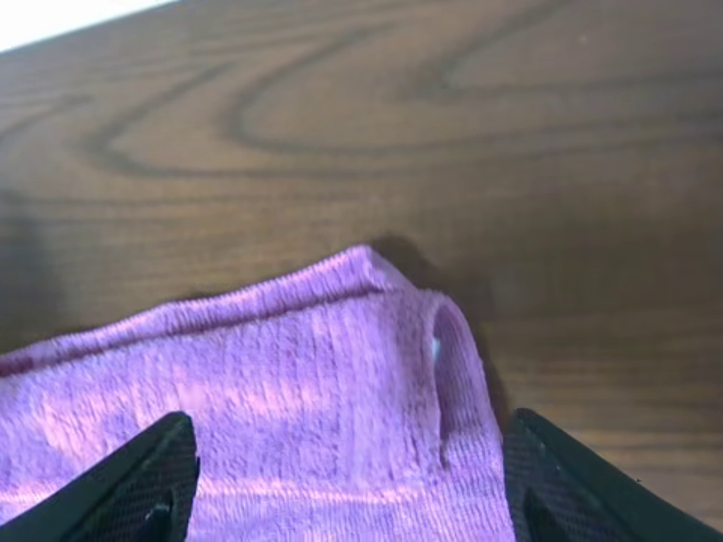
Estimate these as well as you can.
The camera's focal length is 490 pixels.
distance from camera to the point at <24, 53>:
340 millimeters
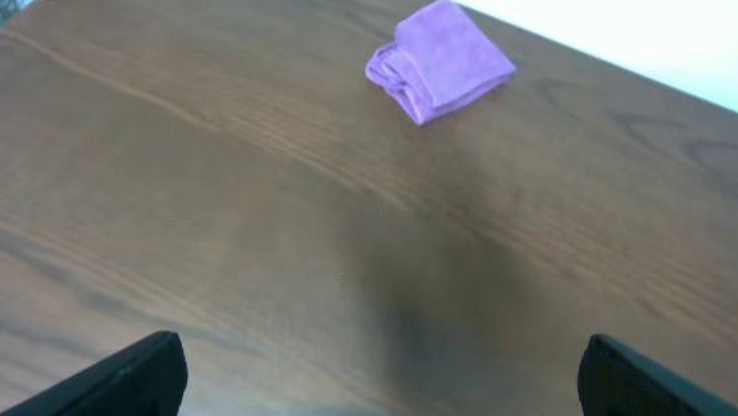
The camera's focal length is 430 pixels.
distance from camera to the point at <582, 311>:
413 millimeters
